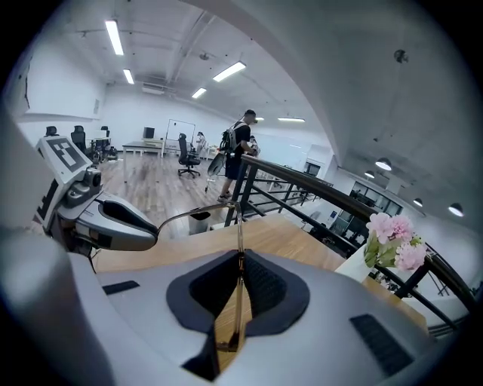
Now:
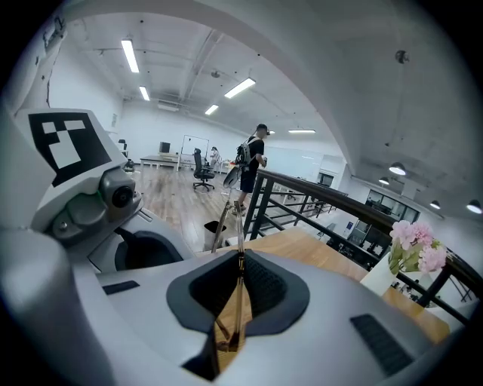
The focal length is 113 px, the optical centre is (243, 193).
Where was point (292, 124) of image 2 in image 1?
[282, 111]
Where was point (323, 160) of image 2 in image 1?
[311, 149]
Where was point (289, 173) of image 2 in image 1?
[275, 160]
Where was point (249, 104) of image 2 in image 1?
[239, 89]
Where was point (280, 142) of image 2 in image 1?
[268, 129]
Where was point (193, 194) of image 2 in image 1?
[178, 181]
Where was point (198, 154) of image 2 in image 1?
[183, 139]
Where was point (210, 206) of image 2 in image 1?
[196, 193]
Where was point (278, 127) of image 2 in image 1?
[267, 113]
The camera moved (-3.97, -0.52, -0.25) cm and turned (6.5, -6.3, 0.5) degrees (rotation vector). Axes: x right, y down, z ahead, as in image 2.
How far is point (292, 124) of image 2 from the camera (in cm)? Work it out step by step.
Same point in image 1: (282, 111)
Lens distortion: too large to triangulate
Depth ≈ 441.2 cm
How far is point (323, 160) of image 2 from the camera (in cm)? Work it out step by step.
Same point in image 1: (311, 149)
Lens distortion: too large to triangulate
Depth ≈ 410.2 cm
